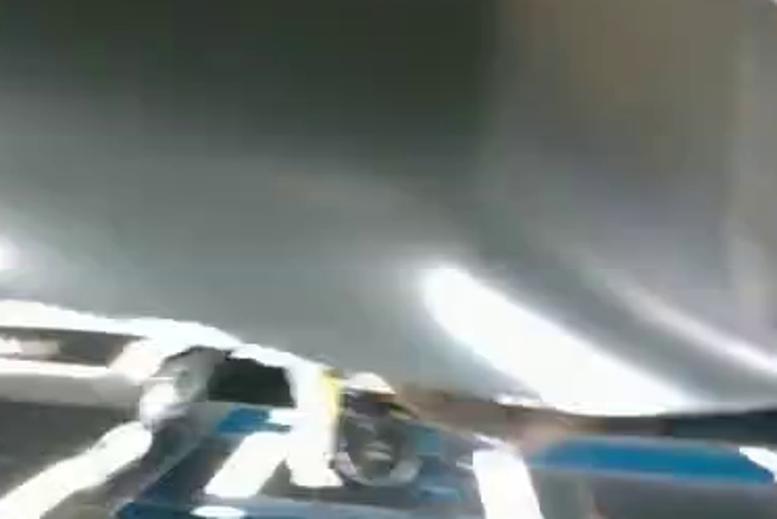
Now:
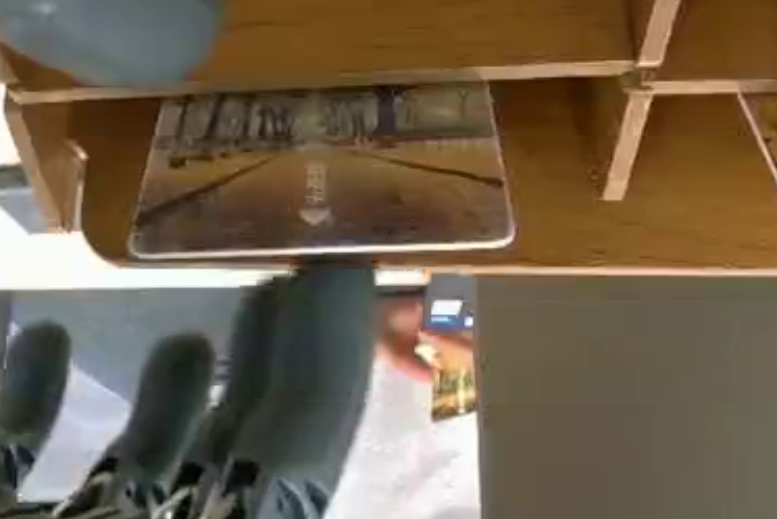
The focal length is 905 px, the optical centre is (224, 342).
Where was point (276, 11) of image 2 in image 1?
out of view
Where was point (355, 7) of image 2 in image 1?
out of view
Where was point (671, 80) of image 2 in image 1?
out of view
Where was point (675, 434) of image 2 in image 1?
out of view
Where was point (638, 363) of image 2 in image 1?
out of view
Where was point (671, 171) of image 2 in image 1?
out of view
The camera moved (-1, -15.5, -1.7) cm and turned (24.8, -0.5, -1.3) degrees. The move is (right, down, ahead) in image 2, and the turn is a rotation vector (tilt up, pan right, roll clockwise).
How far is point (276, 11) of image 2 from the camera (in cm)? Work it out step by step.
Match in image 1: out of view, so can't triangulate
Depth ~ 15.2 cm
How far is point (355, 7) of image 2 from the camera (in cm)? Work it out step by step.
Match in image 1: out of view, so can't triangulate
Depth ~ 15.0 cm
